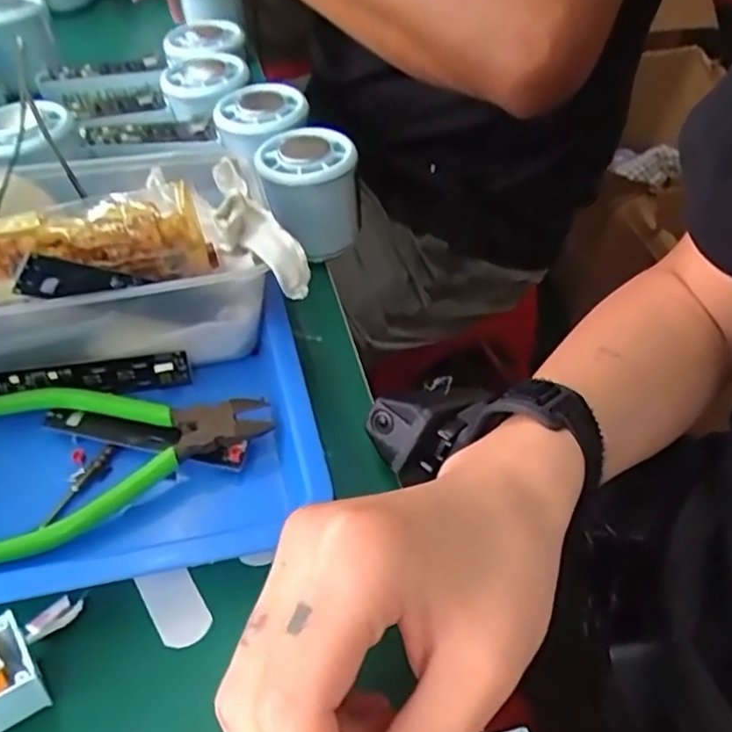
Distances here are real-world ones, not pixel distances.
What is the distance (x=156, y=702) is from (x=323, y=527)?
0.111m

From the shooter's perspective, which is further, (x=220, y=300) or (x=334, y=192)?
(x=334, y=192)

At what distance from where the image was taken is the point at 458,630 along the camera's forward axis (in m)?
0.174

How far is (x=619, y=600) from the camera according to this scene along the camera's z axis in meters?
0.345

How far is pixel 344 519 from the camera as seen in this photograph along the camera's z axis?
0.172 m

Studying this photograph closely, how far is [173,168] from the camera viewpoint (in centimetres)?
34.7

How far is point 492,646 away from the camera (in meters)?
0.176

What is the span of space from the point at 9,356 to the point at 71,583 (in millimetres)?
112

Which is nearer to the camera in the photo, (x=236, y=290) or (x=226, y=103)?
(x=236, y=290)

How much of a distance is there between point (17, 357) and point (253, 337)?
0.342 ft

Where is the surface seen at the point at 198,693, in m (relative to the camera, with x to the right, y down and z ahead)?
(-0.060, 0.117, 0.231)

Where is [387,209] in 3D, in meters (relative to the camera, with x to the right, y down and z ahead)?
(0.022, -0.153, 0.640)

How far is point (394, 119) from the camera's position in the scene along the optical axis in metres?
0.599

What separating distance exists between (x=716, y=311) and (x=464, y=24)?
9.45 inches

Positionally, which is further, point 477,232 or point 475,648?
point 477,232

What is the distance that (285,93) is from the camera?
410mm

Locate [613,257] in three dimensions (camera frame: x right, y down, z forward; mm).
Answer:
(376, -165, 988)

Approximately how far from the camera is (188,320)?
0.984 feet

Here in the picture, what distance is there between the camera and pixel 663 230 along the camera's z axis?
37.84 inches

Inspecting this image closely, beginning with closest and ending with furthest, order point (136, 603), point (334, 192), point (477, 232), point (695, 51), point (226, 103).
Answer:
point (136, 603) < point (334, 192) < point (226, 103) < point (477, 232) < point (695, 51)

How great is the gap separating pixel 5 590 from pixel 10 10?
1.452 feet

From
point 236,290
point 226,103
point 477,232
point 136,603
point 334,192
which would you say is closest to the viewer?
point 136,603

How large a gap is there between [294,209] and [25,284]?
14.9cm
